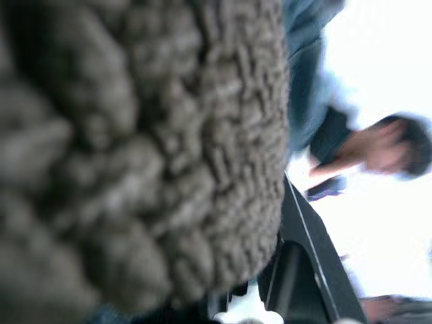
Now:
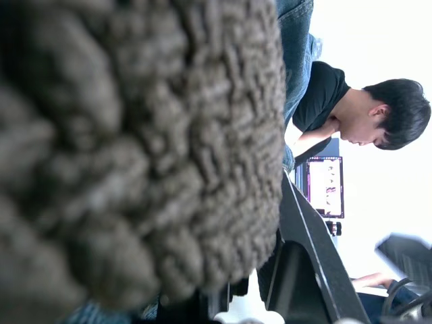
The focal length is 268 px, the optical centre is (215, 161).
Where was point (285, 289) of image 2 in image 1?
on the gripper
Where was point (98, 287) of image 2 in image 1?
on the gripper
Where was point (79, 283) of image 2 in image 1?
on the gripper
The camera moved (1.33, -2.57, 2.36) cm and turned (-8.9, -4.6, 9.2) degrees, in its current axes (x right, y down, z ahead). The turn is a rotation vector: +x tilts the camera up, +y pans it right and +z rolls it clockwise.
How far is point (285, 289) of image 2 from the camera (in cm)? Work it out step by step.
Match in image 1: it moves with the camera, so can't triangulate
Estimated depth ~ 6.9 cm
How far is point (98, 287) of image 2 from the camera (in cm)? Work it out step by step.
Match in image 1: it moves with the camera, so can't triangulate
Estimated depth ~ 4.6 cm
